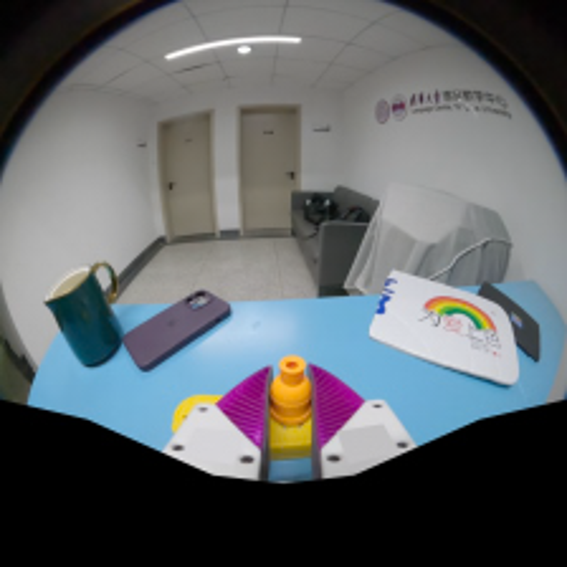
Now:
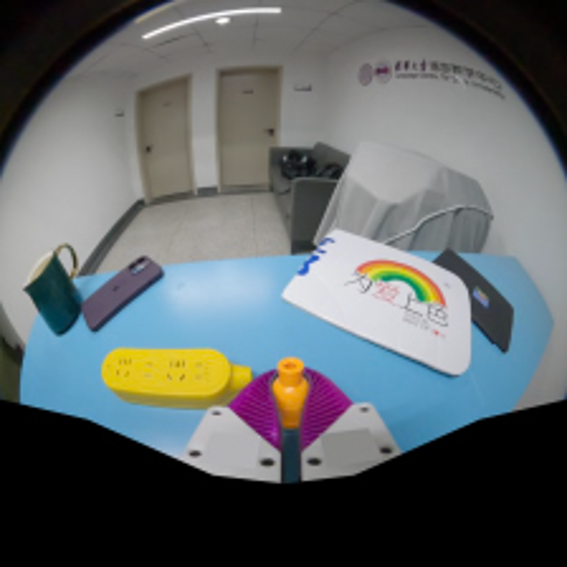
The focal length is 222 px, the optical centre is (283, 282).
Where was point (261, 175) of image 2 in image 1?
[284, 220]
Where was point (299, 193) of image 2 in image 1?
[327, 237]
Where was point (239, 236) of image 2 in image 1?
[264, 280]
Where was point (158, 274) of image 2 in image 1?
[226, 311]
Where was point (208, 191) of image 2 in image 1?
[231, 233]
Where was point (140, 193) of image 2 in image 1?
[161, 230]
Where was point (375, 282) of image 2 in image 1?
[442, 316]
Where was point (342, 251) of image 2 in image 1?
[408, 291]
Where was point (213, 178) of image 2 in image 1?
[236, 221]
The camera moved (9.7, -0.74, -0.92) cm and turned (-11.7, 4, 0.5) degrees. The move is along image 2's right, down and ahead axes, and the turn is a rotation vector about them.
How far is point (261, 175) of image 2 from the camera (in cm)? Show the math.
In image 1: (284, 220)
Lens distortion: too large to triangulate
Estimated depth ≈ 319.3 cm
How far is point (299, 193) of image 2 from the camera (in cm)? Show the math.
In image 1: (327, 237)
Lens distortion: too large to triangulate
Estimated depth ≈ 147.0 cm
